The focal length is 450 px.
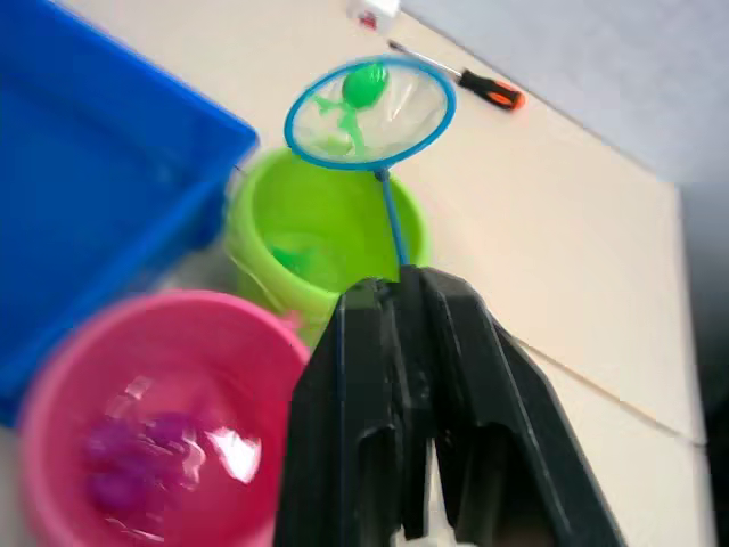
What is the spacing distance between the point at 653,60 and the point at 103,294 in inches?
24.73

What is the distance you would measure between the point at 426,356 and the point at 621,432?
37.6 centimetres

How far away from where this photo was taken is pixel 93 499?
191mm

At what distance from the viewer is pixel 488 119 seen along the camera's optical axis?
1.806 ft

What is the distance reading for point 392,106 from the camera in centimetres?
21.3

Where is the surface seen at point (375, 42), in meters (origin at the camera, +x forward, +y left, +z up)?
(0.549, -0.014, 0.281)

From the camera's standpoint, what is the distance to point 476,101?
0.56 m

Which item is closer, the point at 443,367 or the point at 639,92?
the point at 443,367

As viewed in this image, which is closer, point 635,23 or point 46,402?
point 46,402

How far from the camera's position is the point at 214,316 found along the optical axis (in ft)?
0.70

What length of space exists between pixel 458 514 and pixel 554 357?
347 millimetres

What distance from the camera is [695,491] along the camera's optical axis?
0.36 metres

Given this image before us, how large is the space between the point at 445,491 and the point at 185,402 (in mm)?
198

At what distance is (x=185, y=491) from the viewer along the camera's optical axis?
214 mm

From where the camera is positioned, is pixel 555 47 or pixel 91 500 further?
pixel 555 47

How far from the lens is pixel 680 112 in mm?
560

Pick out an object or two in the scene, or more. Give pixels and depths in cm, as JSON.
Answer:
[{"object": "green toy fish", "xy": [365, 84], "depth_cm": 19.1}]

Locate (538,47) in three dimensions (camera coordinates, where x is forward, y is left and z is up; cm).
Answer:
(55.9, -22.1, 28.1)
